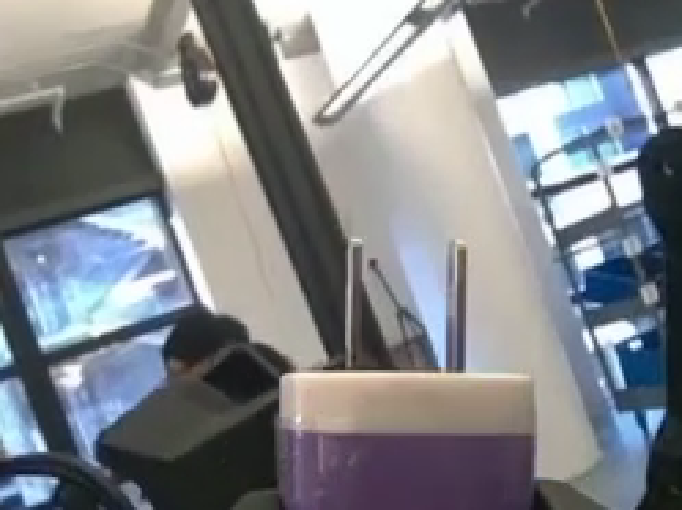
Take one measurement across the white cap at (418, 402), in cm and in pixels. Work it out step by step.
Real size ≈ 2.8 cm
Edges: (280, 400), (532, 405)
Apparent size = √((532 - 280)² + (405 - 400)²) = 252 px
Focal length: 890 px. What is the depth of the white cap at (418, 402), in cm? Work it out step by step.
Distance from the camera = focal length × real size / apparent size = 890 × 2.8 / 252 = 9.9 cm
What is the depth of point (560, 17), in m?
4.965
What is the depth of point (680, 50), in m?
5.021
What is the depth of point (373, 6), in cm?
445.2
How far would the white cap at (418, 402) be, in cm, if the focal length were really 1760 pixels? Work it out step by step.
Distance from the camera = focal length × real size / apparent size = 1760 × 2.8 / 252 = 19.6 cm
